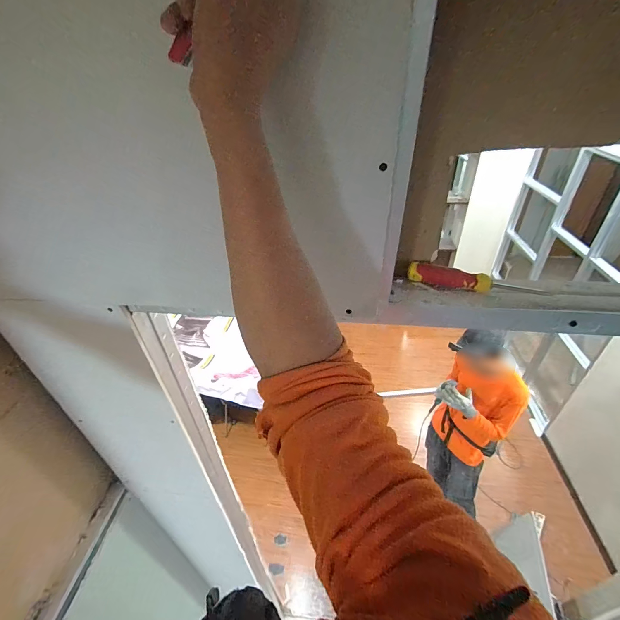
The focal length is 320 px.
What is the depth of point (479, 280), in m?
0.436
